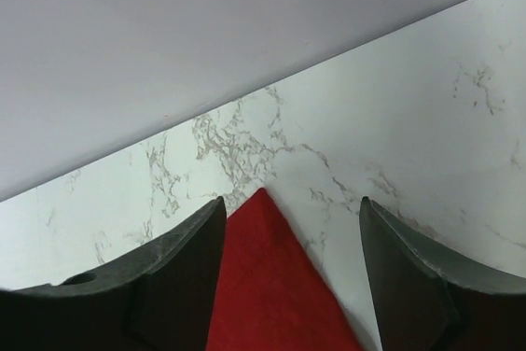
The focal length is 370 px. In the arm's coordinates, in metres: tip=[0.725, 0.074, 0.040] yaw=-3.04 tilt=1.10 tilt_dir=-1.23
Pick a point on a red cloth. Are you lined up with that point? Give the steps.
Red cloth: at (278, 329)
Spot straight below the gripper: (309, 211)
Error right in the picture ~ -0.015 m
Error up in the picture ~ -0.053 m
Picture right, in the arm's axes = (cos(yaw), sin(yaw)) = (cos(-3.04), sin(-3.04)) = (-0.995, -0.101)
Picture up, in the arm's axes = (-sin(yaw), cos(yaw)) = (0.101, -0.995)
Move = error right * picture right + error up * picture up = -0.015 * (-0.995, -0.101) + (-0.053) * (0.101, -0.995) = (0.010, 0.054) m
New position = tip + move = (0.725, 0.074) + (0.010, 0.054) = (0.735, 0.128) m
Distance to move = sqrt(0.010**2 + 0.054**2) = 0.055 m
Lined up (within 0.02 m)? 0.055 >= 0.02, so no
